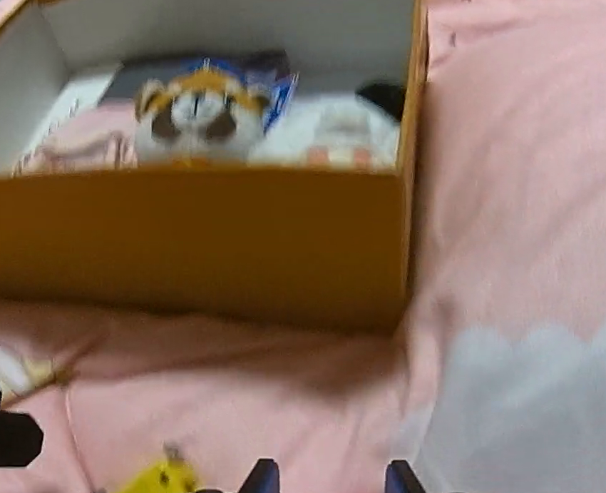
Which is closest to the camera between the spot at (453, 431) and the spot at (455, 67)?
The spot at (453, 431).
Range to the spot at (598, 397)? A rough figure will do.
6 inches.
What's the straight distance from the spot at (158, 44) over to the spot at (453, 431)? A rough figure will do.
14 inches.
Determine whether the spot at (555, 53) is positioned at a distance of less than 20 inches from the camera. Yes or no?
Yes.
